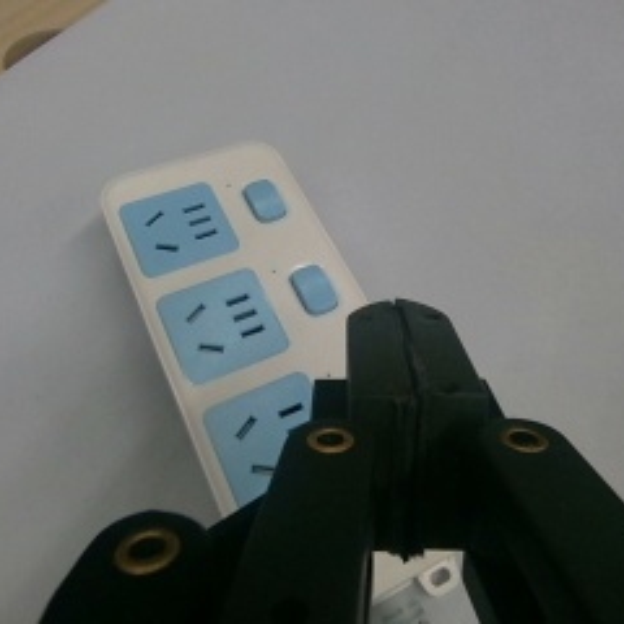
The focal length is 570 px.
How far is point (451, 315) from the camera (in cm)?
22.7
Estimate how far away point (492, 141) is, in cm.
27.7
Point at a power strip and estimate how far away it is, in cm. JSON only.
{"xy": [245, 289], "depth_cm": 18.8}
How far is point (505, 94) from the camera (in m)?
0.295
